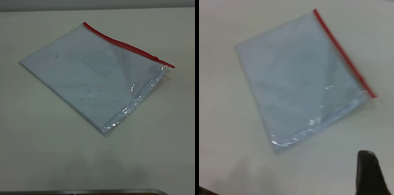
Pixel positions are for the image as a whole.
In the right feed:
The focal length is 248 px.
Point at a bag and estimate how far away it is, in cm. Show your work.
Pixel: (295, 78)
Endpoints: (255, 100), (346, 53)
Size in the image = √((346 − 255)² + (100 − 53)²) = 102 px
Actual size ≈ 22.9 cm
Depth = focal length × actual size ÷ size in the image = 248 × 22.9 ÷ 102 = 55.7 cm
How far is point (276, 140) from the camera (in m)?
0.501
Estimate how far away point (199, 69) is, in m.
0.632
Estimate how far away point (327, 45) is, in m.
0.583
